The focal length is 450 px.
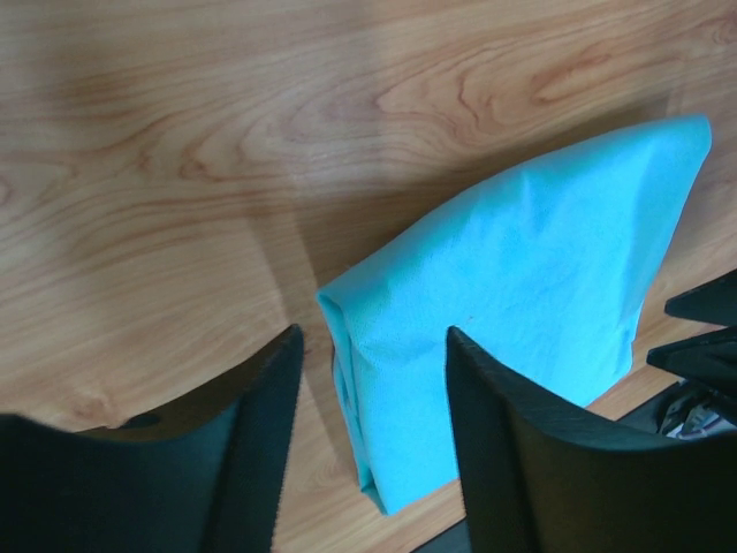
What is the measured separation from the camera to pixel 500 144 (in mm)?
214

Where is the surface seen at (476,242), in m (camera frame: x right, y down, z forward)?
(0.043, -0.016, 0.196)

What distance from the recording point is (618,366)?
0.336 metres

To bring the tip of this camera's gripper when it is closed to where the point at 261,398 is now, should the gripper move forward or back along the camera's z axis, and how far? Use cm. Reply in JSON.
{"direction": "back", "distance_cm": 5.0}

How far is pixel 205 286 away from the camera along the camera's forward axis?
180mm

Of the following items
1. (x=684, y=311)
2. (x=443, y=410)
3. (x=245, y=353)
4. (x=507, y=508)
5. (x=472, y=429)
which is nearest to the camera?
(x=507, y=508)

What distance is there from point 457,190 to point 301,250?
0.081 meters

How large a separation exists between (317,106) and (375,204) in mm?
50

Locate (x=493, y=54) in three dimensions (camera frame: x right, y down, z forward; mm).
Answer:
(50, -95, 189)

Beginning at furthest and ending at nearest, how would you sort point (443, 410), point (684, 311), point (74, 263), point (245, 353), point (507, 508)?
point (684, 311), point (443, 410), point (245, 353), point (74, 263), point (507, 508)

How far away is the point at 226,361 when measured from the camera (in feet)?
0.666

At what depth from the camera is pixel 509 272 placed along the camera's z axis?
215mm

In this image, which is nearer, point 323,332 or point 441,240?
point 441,240

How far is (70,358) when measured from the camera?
17.0cm

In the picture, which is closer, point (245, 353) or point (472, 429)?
point (472, 429)

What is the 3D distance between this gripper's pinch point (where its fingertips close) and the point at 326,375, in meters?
0.095

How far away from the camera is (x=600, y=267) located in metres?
0.255

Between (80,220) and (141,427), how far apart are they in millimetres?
108

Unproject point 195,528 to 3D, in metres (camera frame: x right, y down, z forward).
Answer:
(-0.027, 0.037, 0.065)

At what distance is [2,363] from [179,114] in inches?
4.32

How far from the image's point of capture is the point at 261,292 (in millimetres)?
194

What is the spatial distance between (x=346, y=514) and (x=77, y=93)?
0.955 feet

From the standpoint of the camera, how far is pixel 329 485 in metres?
0.286

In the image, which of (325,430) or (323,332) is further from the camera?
(325,430)

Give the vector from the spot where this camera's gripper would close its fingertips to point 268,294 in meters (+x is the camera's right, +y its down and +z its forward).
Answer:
(-0.046, -0.014, 0.047)

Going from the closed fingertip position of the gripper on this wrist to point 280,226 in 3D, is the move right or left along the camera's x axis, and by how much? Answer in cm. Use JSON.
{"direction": "left", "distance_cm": 3.8}

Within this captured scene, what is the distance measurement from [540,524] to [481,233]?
14.3cm
